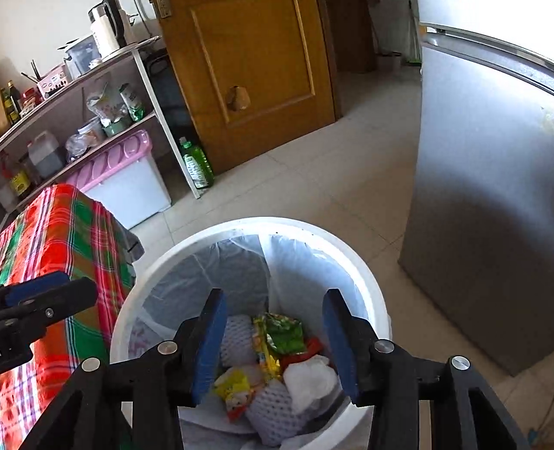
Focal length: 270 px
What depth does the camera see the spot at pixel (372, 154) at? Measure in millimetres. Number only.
1194
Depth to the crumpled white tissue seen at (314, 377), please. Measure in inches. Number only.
9.1
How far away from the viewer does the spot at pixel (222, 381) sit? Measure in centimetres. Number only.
28.9
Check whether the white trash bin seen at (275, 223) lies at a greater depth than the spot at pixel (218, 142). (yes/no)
no
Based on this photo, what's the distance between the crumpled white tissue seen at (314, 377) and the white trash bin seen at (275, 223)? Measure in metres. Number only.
0.163
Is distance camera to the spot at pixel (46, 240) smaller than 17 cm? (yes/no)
no
